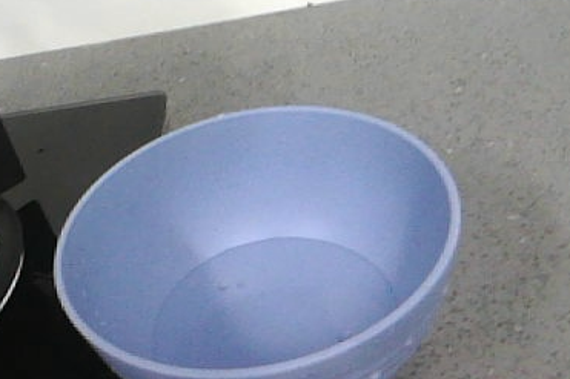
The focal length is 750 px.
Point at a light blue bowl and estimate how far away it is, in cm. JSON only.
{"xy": [252, 267], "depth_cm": 34.5}
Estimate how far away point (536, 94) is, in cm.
42.6
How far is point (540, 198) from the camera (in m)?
0.36
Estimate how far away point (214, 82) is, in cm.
50.6
